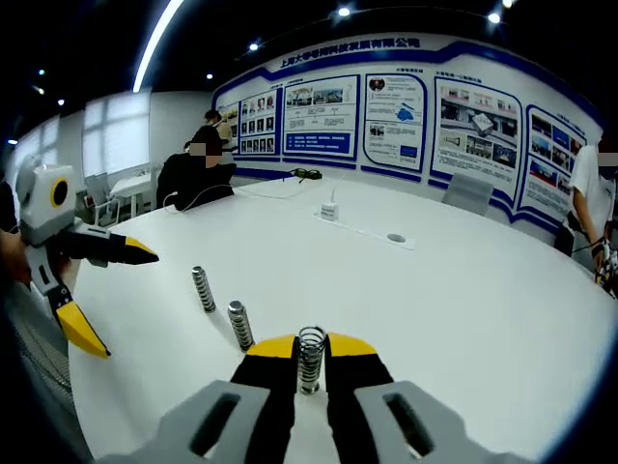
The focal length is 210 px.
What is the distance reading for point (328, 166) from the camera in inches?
96.31

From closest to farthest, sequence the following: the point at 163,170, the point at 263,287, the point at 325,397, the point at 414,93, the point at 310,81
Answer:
the point at 325,397 → the point at 263,287 → the point at 163,170 → the point at 414,93 → the point at 310,81

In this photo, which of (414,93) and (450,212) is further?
(414,93)

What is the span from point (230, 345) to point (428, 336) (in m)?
0.21

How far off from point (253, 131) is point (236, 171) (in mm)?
1005

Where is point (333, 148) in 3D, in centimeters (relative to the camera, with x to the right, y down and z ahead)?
(25.6, -110.5, 229.4)

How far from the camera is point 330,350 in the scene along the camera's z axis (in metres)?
0.08

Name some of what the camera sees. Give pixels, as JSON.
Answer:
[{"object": "spring", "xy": [310, 343]}]

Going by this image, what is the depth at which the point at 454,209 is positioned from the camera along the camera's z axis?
28.73 inches

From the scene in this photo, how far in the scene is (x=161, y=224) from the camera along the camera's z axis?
44.1 centimetres

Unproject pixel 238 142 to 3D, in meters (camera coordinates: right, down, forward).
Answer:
(-1.399, -1.835, 3.374)

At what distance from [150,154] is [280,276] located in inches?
183.71

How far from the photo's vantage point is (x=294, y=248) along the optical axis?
0.36m

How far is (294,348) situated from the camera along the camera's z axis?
0.282 feet

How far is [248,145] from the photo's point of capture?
10.613ft

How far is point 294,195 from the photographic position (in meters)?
0.71

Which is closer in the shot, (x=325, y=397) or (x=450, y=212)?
(x=325, y=397)

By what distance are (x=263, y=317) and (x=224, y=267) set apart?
0.12m
